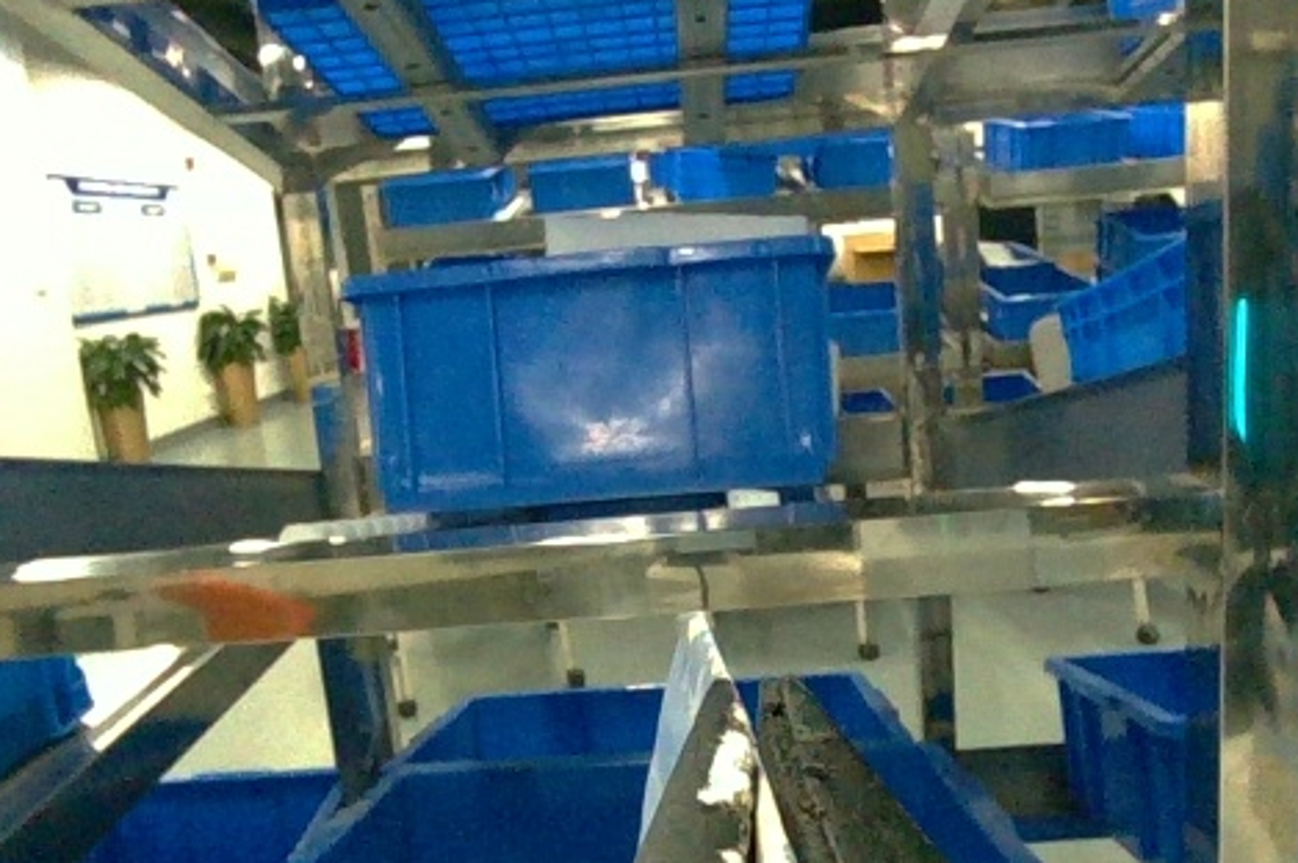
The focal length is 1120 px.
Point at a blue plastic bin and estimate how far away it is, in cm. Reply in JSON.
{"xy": [646, 369], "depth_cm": 79.5}
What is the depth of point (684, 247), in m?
0.785
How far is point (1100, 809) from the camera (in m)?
1.199
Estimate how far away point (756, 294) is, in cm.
78.7
